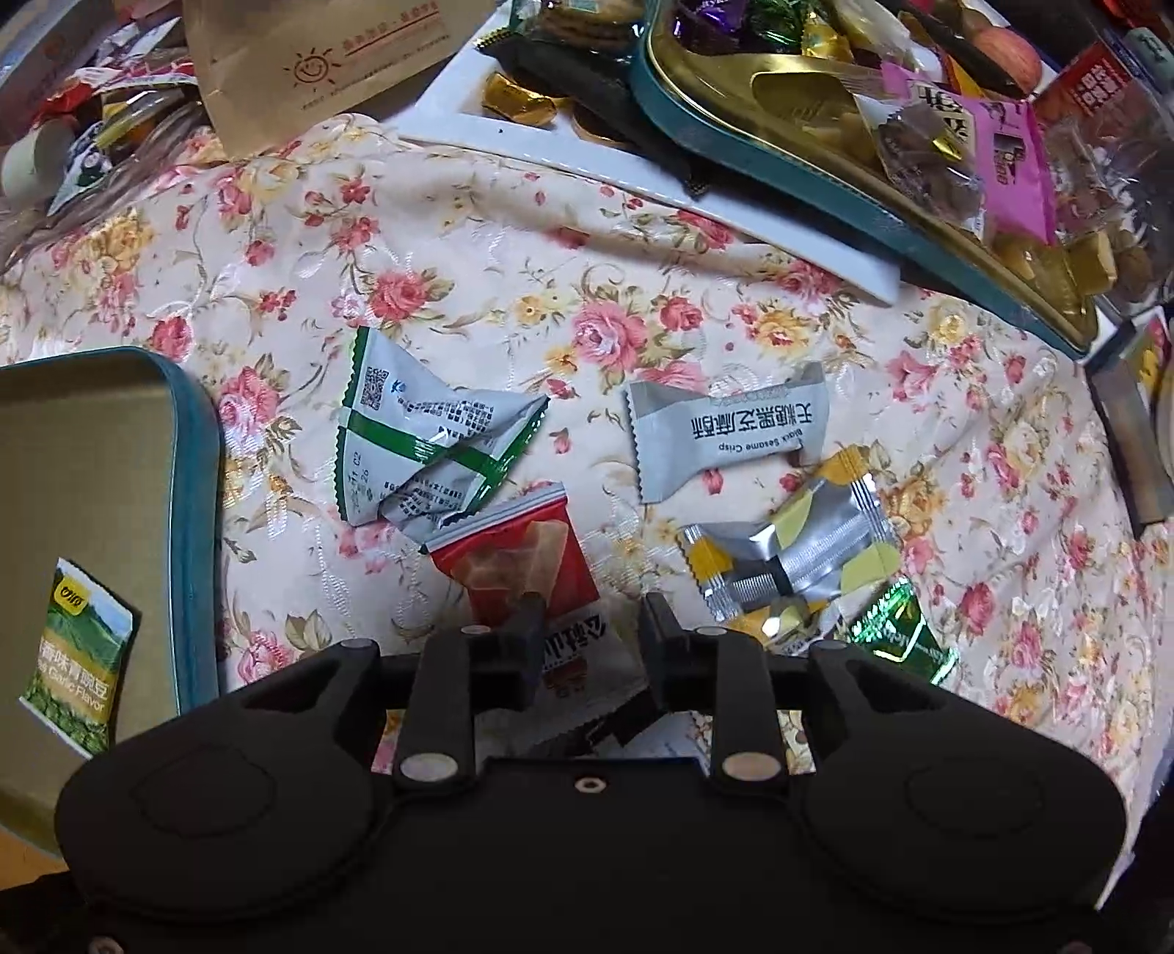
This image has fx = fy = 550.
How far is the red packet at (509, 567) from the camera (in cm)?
17.6
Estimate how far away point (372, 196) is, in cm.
17.3
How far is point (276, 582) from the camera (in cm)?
16.6
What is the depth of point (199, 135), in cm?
17.3
